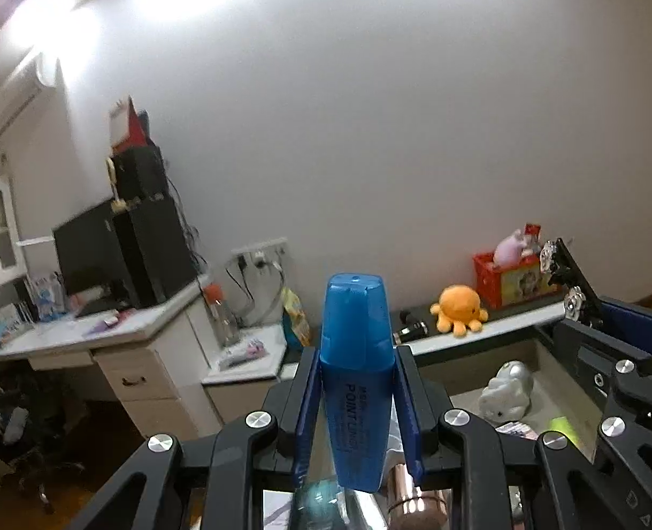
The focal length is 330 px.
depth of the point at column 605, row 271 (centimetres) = 120.6
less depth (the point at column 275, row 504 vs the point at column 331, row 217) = point at column 275, row 504
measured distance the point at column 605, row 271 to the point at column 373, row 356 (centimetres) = 176.2
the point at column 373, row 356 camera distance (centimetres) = 9.4
